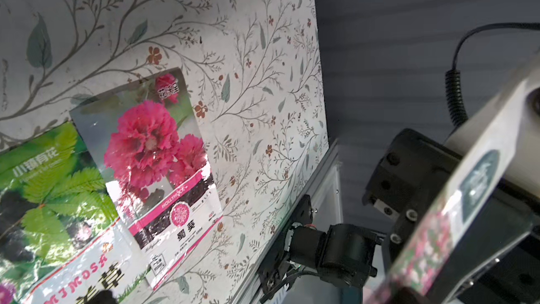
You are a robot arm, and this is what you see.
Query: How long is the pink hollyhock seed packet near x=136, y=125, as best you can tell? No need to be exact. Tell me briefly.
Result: Looks like 179 millimeters.
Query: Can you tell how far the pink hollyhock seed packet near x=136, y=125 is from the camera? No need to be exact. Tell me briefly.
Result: Roughly 243 millimeters.
